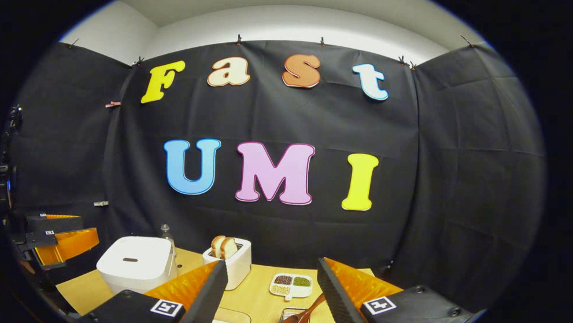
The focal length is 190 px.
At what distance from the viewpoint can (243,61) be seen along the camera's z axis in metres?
0.92

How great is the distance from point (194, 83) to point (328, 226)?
1.11m

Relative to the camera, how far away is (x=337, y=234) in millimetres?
814

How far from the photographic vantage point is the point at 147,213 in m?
0.79

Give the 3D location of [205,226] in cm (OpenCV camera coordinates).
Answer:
(-41.0, 37.0, 82.0)

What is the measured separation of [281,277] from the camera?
599mm

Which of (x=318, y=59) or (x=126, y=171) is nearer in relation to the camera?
(x=126, y=171)

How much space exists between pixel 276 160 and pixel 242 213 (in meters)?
0.33

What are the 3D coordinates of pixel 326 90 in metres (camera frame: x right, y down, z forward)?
(0.221, -0.442, 0.925)

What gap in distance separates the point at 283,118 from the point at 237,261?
727 mm

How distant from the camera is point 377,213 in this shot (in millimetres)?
835

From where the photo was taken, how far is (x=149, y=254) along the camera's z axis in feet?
1.27

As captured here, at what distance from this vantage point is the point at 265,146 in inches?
34.09

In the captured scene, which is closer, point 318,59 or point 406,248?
point 406,248

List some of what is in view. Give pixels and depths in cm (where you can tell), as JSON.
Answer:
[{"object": "white rice cooker", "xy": [136, 262], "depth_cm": 31.9}, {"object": "white toaster", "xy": [232, 263], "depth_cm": 48.7}, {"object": "small glass bottle", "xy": [166, 234]}, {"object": "wooden spoon", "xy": [306, 314], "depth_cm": 30.6}]

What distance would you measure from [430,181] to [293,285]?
85.7cm

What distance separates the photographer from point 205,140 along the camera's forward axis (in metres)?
0.85
